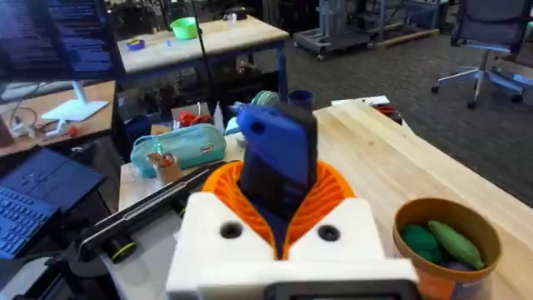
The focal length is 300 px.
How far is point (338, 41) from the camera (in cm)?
403.6
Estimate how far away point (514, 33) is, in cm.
228.2
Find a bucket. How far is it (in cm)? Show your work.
Location: (184, 25)
Edge pixels: (173, 30), (195, 27)
Apparent span = sqrt((195 - 173)^2 + (30 - 27)^2) = 22 px
Actual span ≈ 18.4 cm
Distance from the camera = focal length * actual span / apparent span = 300 * 18.4 / 22 = 250.9 cm
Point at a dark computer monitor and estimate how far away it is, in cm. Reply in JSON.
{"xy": [58, 42], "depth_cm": 127.0}
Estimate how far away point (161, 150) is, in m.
0.75
